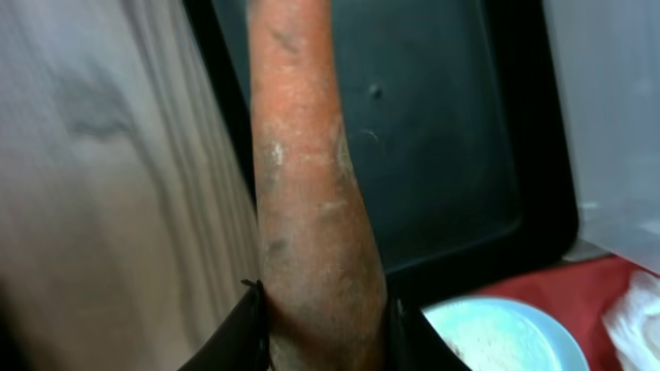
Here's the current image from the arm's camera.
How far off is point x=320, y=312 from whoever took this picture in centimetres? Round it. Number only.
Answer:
8
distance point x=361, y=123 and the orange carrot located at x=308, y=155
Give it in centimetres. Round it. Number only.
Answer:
14
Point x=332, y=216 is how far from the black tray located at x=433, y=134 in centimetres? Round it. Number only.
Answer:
16
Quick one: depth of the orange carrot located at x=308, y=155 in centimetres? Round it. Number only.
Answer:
9
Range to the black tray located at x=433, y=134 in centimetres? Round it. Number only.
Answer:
23
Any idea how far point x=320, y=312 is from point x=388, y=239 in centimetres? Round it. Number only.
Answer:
16
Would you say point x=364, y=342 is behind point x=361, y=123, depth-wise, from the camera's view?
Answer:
No.
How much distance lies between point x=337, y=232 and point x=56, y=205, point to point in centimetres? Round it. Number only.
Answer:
22
